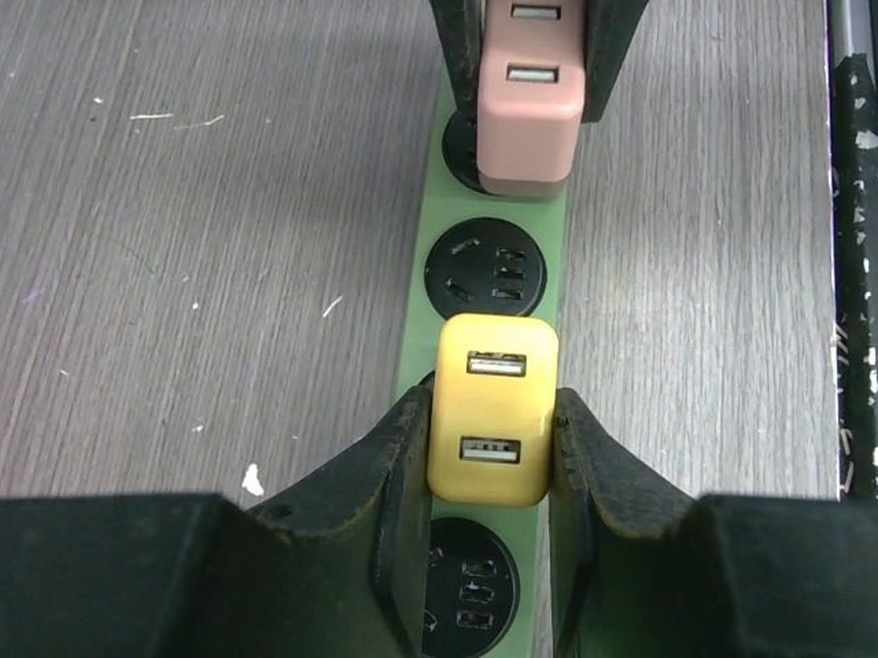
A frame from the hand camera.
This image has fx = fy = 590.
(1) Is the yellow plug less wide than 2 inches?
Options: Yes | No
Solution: Yes
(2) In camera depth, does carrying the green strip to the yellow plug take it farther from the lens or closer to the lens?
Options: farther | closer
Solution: closer
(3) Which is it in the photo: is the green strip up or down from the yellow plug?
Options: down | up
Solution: up
